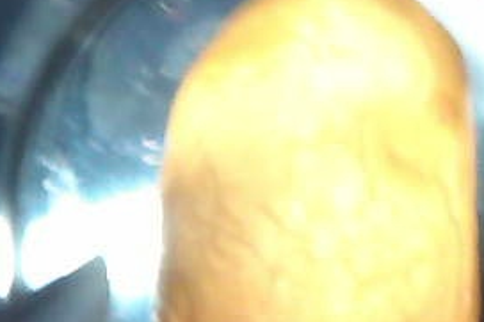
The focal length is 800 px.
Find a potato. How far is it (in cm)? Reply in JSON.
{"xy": [315, 235], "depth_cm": 10.2}
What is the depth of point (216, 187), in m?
0.107
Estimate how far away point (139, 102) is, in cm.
19.0
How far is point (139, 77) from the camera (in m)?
0.191
